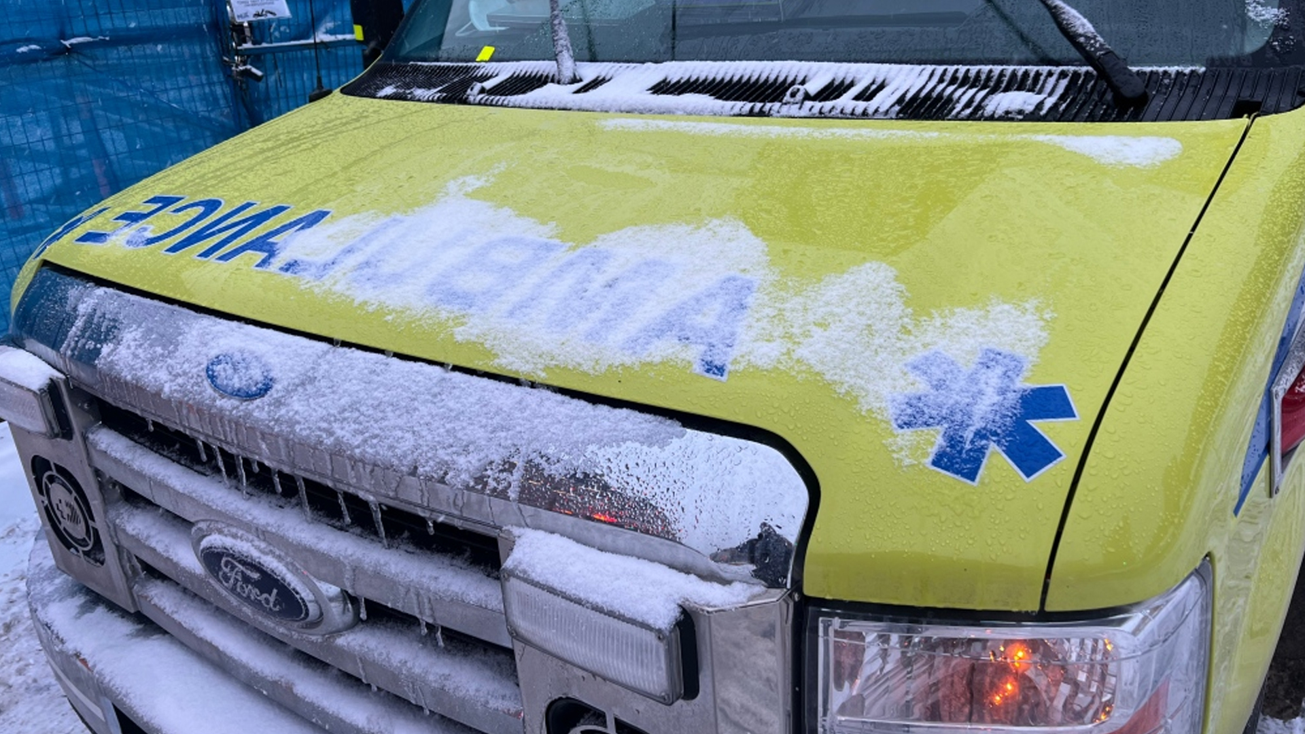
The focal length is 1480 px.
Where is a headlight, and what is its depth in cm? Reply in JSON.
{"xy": [1019, 671], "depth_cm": 138.5}
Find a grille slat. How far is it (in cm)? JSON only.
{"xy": [319, 541], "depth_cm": 174.7}
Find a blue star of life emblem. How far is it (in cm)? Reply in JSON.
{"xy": [983, 413], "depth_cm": 142.9}
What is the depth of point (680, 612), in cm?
142.9
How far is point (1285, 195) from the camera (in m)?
1.694
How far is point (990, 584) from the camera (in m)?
1.355
